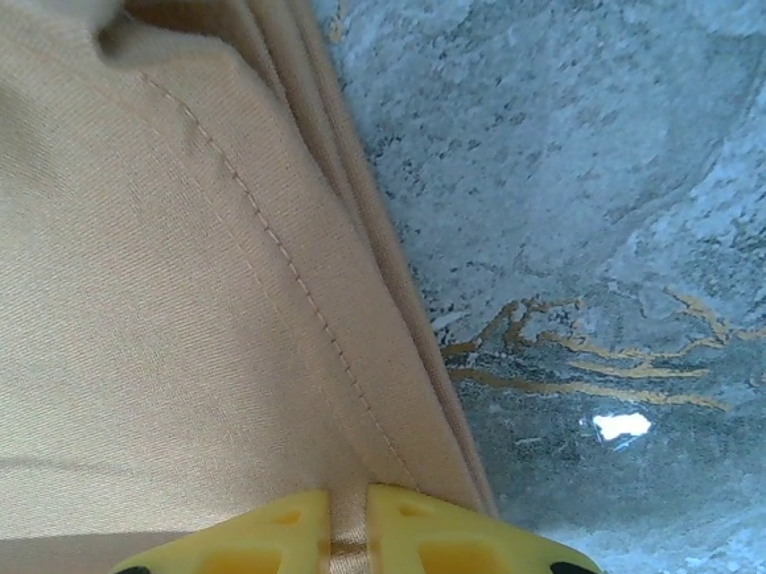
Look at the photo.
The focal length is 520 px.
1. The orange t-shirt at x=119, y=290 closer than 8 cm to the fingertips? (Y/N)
Y
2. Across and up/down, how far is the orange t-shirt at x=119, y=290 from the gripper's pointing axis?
3.8 cm to the left, 4.0 cm up
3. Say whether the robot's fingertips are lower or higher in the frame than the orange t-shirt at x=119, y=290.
lower
